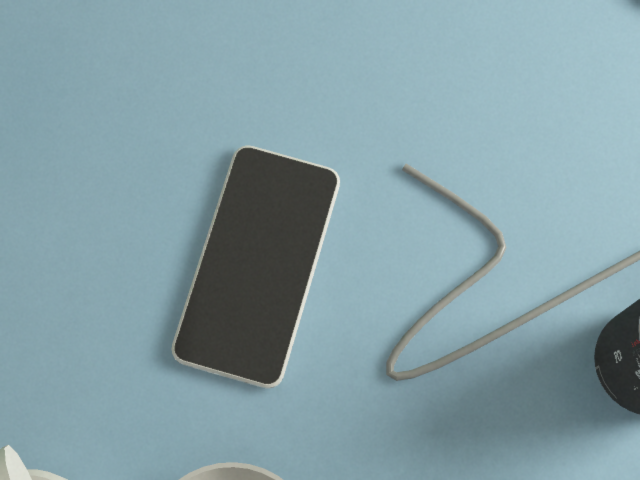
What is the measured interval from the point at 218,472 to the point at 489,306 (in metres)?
0.215

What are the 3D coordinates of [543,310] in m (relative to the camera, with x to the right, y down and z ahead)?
(0.152, 0.048, 0.797)

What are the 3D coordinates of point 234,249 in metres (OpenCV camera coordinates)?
(-0.058, 0.006, 0.798)

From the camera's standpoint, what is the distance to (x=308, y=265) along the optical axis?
2.613 feet

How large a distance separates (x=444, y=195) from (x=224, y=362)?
0.629 ft

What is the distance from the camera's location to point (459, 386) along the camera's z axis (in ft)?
2.580

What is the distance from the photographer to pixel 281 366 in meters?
0.778

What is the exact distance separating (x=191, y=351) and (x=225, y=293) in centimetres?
4.5

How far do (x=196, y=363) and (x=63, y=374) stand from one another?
8.9 centimetres

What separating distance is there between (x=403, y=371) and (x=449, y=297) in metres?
0.060

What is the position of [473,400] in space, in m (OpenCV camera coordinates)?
(0.103, 0.107, 0.784)

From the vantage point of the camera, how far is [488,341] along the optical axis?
790 millimetres

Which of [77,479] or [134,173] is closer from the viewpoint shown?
[77,479]

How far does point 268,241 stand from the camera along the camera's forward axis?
0.800m

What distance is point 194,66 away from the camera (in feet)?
2.759

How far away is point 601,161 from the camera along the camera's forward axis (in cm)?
83.2

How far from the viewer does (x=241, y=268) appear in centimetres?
79.4

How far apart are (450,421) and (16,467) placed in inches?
12.07

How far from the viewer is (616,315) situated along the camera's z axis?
31.07 inches

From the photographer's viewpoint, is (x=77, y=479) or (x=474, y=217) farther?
(x=474, y=217)
